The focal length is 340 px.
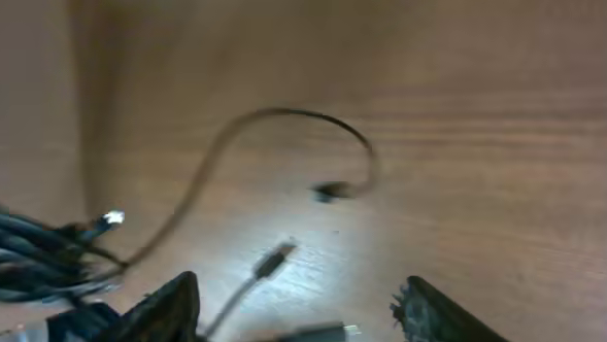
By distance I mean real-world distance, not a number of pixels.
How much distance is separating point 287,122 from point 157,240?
389 mm

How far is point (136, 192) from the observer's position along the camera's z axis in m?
0.649

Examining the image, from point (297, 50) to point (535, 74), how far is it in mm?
217

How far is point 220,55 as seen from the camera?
17.30 inches

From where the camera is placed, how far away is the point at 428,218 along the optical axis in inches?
10.85

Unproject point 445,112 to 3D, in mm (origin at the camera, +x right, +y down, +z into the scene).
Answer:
(111, -45, 259)

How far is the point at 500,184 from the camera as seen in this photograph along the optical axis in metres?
0.239

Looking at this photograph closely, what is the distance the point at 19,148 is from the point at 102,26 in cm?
35.1

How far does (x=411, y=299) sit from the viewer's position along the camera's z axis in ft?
0.286

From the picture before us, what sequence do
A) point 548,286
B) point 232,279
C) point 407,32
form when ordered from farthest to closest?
point 232,279
point 407,32
point 548,286

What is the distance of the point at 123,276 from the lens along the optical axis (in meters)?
0.736

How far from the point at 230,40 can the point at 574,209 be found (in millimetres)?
389

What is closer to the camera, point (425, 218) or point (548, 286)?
point (548, 286)

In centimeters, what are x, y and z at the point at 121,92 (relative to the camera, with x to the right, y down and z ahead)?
(-36.4, -15.8, 66.3)

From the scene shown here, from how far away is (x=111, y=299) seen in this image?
80.0 cm

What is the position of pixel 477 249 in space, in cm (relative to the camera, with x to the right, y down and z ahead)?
(13.2, 6.0, 25.2)

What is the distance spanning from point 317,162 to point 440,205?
5.06 inches

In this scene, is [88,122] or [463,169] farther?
[88,122]

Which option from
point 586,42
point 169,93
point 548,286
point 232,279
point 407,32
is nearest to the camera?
point 586,42

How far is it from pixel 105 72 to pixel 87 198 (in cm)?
34.2

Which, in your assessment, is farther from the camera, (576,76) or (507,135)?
(507,135)

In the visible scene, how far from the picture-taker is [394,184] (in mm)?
292

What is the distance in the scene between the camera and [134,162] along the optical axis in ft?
2.116
